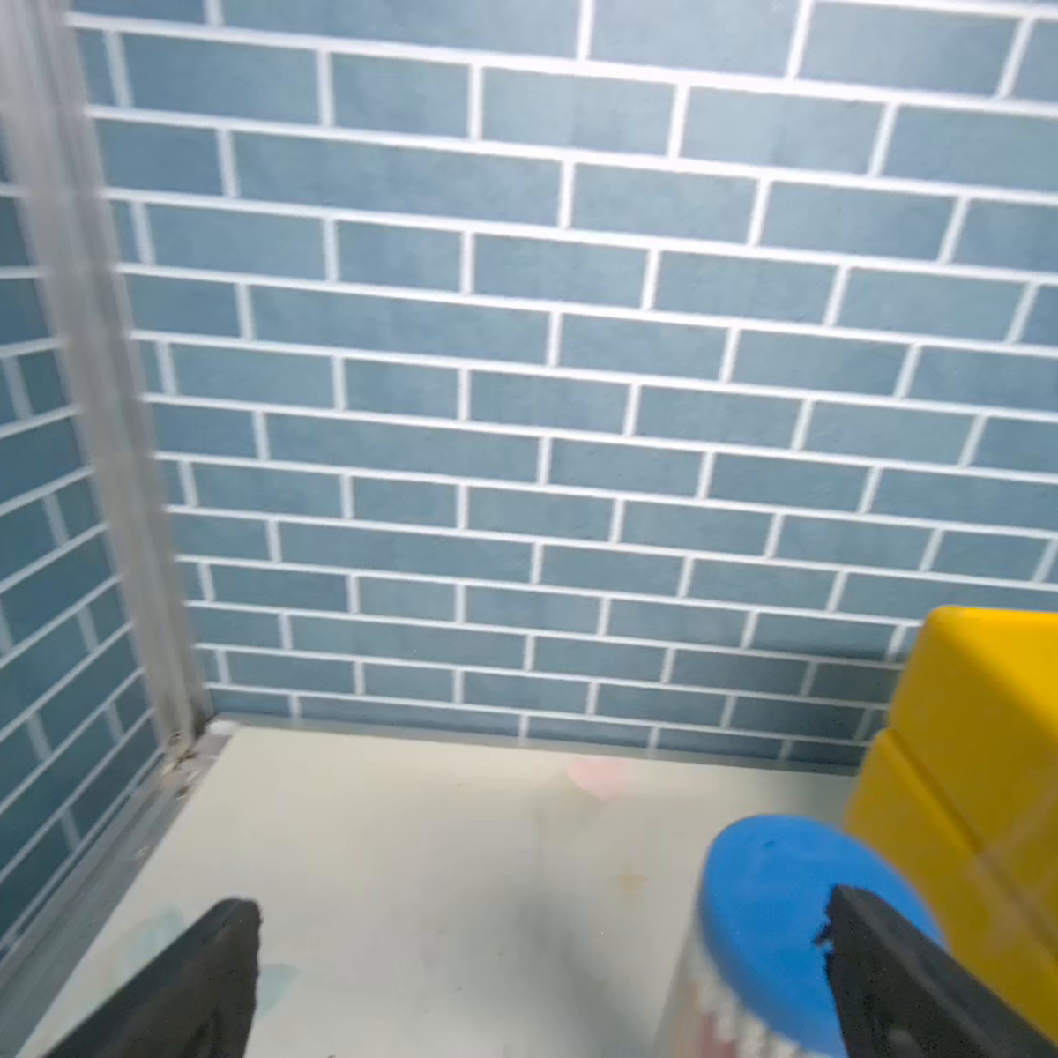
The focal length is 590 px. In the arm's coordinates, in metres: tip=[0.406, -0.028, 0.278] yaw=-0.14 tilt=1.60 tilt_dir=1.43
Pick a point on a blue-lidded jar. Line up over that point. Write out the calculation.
Blue-lidded jar: pixel (751, 994)
Spot straight below the gripper: below the picture
Offset right in the picture: about 0.063 m
Offset up in the picture: about 0.032 m
Picture right, in the arm's axes = (cos(yaw), sin(yaw)) = (cos(-0.14), sin(-0.14)) = (0.990, -0.140)
Picture up, in the arm's axes = (-sin(yaw), cos(yaw)) = (0.140, 0.990)
Move = offset right * picture right + offset up * picture up = 0.063 * (0.990, -0.140) + 0.032 * (0.140, 0.990) = (0.067, 0.023) m
New position = tip + move = (0.406, -0.028) + (0.067, 0.023) = (0.473, -0.005) m
Distance to move = sqrt(0.067^2 + 0.023^2) = 0.071 m
Lined up before the move (within 0.02 m)? 0.071 >= 0.02, so no
